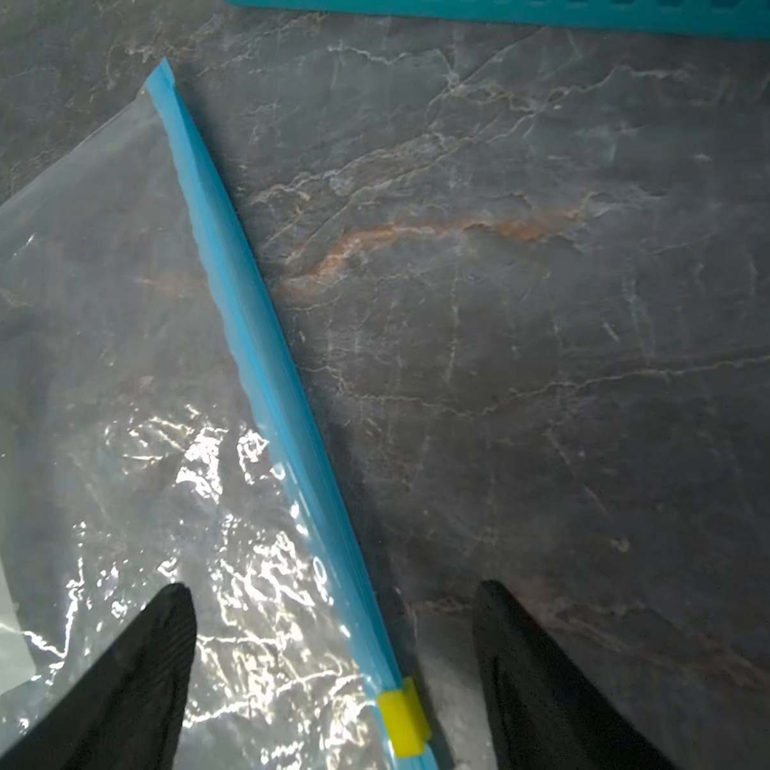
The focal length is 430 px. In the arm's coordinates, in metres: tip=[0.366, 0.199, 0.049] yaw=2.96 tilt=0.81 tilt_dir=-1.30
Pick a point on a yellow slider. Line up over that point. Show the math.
Yellow slider: at (405, 724)
Going straight down, the gripper lands at: (377, 581)
Offset right in the picture ≈ 0.008 m
Offset up in the picture ≈ -0.030 m
Picture right, in the arm's axes = (cos(yaw), sin(yaw)) = (cos(2.96), sin(2.96)) = (-0.984, 0.181)
Picture up, in the arm's axes = (-sin(yaw), cos(yaw)) = (-0.181, -0.984)
Move = offset right × picture right + offset up × picture up = 0.008 × (-0.984, 0.181) + (-0.030) × (-0.181, -0.984) = (-0.002, 0.031) m
Goal = tip + move = (0.366, 0.199) + (-0.002, 0.031) = (0.364, 0.230) m
Distance to move = √((-0.002)² + 0.031²) = 0.031 m
Already lined up (within 0.02 m)? 0.031 ≥ 0.02, so no
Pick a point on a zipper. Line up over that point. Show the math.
Zipper: at (260, 321)
Going straight down, the gripper lands at: (377, 581)
Offset right in the picture ≈ -0.040 m
Offset up in the picture ≈ 0.079 m
Picture right, in the arm's axes = (cos(yaw), sin(yaw)) = (cos(2.96), sin(2.96)) = (-0.984, 0.181)
Picture up, in the arm's axes = (-sin(yaw), cos(yaw)) = (-0.181, -0.984)
Move = offset right × picture right + offset up × picture up = -0.040 × (-0.984, 0.181) + 0.079 × (-0.181, -0.984) = (0.025, -0.085) m
Goal = tip + move = (0.366, 0.199) + (0.025, -0.085) = (0.391, 0.114) m
Distance to move = √(0.025² + (-0.085)²) = 0.089 m
Already lined up (within 0.02 m)? 0.089 ≥ 0.02, so no
